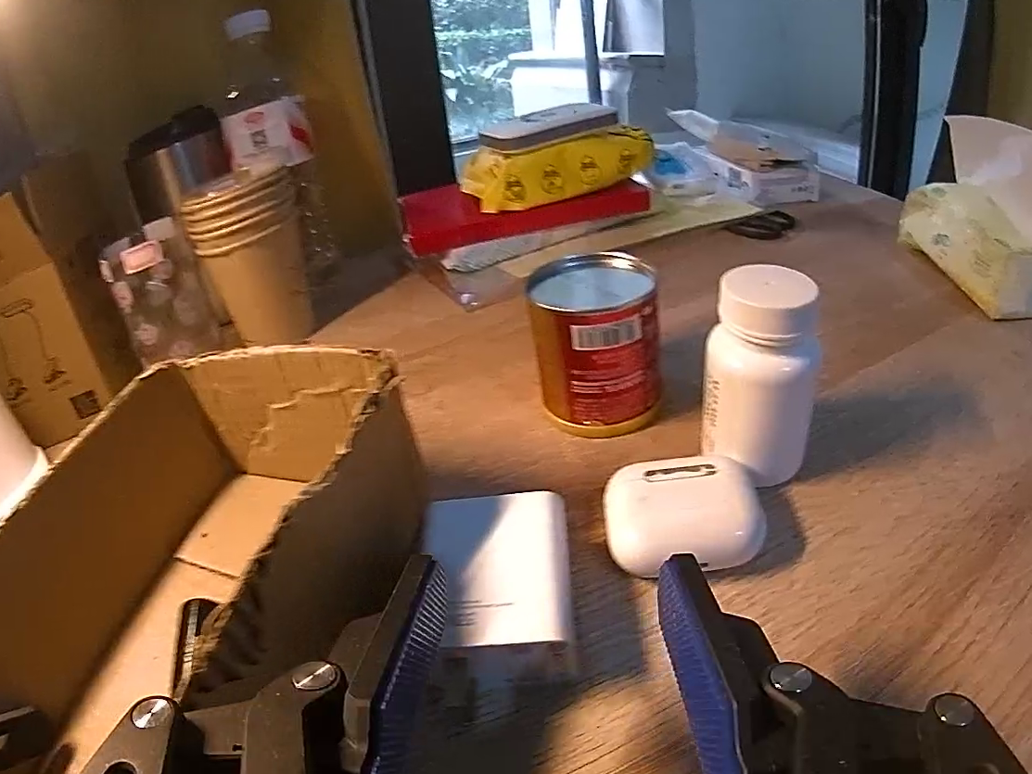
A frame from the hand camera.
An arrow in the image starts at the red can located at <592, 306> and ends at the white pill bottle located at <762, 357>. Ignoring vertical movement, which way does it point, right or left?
right
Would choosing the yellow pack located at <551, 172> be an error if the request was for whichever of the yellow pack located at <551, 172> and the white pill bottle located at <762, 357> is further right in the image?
yes
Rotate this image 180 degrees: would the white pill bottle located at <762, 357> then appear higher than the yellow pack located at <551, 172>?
yes
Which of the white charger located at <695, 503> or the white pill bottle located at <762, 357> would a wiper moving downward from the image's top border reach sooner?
the white pill bottle
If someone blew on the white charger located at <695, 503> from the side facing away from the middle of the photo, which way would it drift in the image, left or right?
left
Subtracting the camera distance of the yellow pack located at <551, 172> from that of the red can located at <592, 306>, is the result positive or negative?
negative
